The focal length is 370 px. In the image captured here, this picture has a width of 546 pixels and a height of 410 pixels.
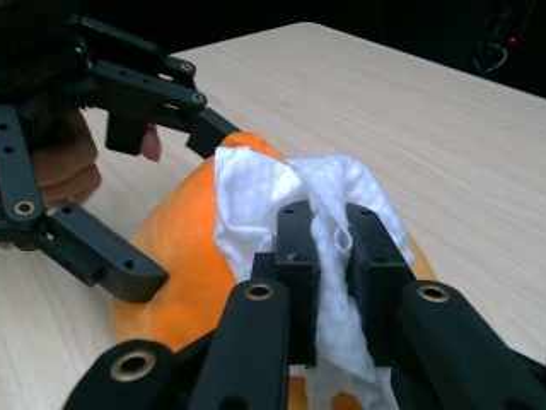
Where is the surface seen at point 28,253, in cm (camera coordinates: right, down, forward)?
(-17.1, 3.4, 26.3)

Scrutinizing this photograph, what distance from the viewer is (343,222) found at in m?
0.095

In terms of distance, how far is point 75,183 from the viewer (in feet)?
0.648

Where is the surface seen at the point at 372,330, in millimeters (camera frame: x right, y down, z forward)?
(21, 27, 78)

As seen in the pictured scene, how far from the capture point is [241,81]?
479mm

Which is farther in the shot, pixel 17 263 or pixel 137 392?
pixel 17 263

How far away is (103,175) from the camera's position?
0.331m

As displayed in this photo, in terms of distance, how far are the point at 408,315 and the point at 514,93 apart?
507 millimetres

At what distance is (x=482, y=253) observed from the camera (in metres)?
0.258

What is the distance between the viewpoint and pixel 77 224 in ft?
0.420

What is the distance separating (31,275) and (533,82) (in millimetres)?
1920

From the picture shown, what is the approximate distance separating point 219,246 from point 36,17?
0.412 ft

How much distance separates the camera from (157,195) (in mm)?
311

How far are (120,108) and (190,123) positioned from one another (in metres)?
0.033

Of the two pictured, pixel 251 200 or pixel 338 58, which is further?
pixel 338 58

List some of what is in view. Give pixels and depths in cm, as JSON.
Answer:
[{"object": "white wipe", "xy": [326, 222], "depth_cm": 9.6}]

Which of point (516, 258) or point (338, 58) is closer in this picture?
point (516, 258)

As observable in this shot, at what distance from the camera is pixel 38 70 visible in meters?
0.153
